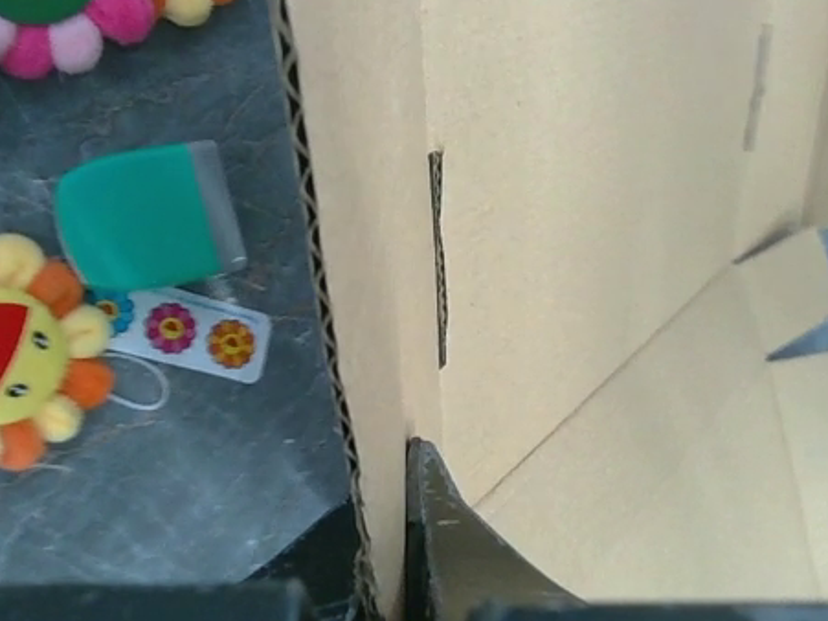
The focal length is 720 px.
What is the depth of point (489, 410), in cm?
22.6
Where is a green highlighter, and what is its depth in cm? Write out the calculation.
Location: (145, 215)
Edges: (59, 237), (232, 202)
Size in pixels = sqrt((232 - 59)^2 + (237 - 202)^2) = 177 px
Physical size ≈ 5.3 cm
Depth = focal length * physical size / size in pixels = 720 * 5.3 / 177 = 21.6 cm
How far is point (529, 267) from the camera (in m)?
0.219
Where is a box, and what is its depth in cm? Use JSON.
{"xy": [524, 237], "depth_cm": 21.2}
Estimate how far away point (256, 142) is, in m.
0.259
